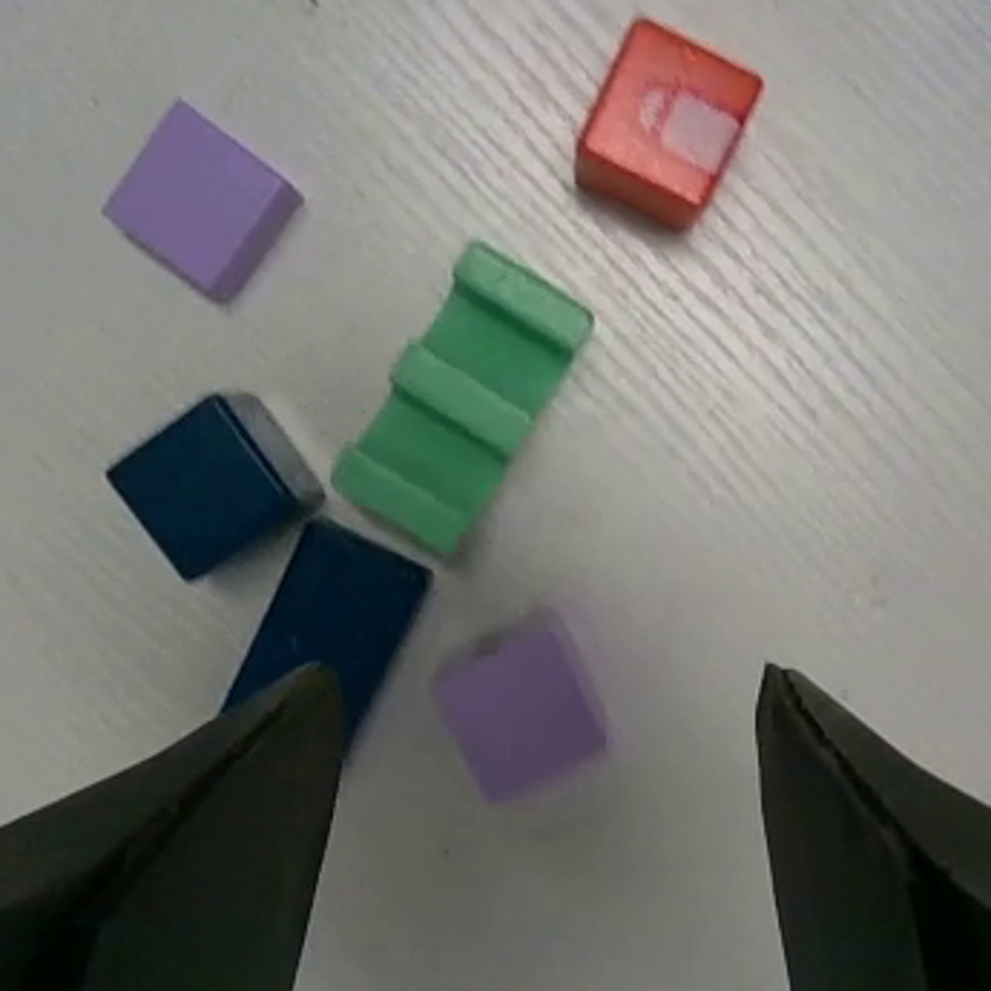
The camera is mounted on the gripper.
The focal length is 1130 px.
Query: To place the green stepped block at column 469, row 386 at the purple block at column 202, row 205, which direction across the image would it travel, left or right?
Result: left
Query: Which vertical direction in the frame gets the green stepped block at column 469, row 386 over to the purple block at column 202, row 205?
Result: up
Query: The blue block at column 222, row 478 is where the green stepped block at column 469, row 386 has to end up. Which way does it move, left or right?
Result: left
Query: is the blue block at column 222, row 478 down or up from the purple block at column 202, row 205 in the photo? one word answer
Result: down
